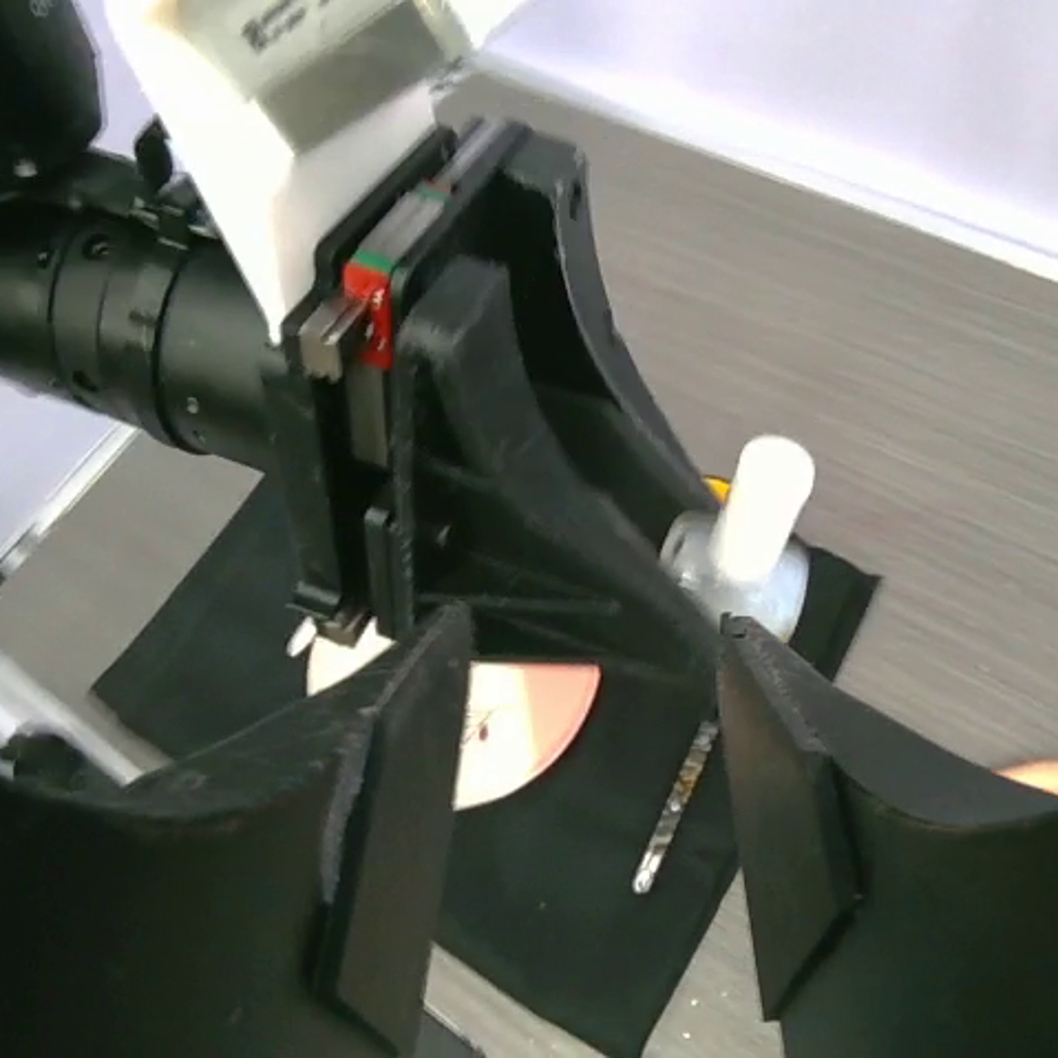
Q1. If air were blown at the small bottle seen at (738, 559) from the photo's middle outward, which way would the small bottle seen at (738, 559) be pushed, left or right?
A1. Right

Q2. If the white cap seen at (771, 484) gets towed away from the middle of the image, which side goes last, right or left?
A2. Left

